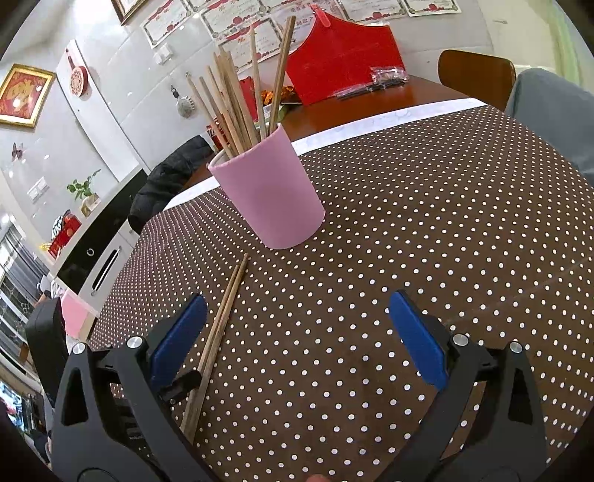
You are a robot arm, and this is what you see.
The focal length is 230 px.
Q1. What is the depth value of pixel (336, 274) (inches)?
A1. 7.5

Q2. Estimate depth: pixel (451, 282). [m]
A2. 0.136

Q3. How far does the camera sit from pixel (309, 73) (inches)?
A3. 26.3

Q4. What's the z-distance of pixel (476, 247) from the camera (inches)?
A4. 5.6

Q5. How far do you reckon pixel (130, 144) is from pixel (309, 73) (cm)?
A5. 118.2

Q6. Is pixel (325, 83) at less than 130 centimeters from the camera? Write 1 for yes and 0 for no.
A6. 1

